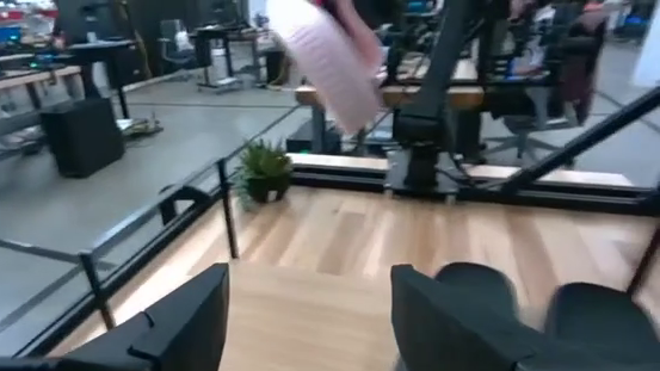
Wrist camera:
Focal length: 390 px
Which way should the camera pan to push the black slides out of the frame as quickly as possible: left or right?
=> Left
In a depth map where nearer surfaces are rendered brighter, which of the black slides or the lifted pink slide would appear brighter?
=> The lifted pink slide
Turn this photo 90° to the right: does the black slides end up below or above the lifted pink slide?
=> Below
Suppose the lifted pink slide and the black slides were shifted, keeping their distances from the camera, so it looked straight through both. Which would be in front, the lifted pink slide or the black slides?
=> The lifted pink slide
